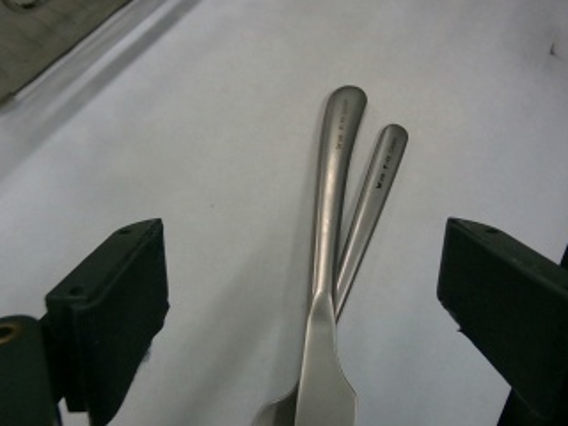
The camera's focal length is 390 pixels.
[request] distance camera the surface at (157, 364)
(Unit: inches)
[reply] The camera is 5.5 inches from the surface at (157, 364).
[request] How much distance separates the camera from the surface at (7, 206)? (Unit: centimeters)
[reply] Depth: 15.0 centimeters.
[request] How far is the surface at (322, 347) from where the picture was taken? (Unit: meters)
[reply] It's about 0.145 meters away.
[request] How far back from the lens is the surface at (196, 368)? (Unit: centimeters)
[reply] The camera is 14.1 centimeters from the surface at (196, 368).
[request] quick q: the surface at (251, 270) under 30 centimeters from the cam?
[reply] yes
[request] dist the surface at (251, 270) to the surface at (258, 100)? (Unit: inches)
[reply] Looks like 3.2 inches.
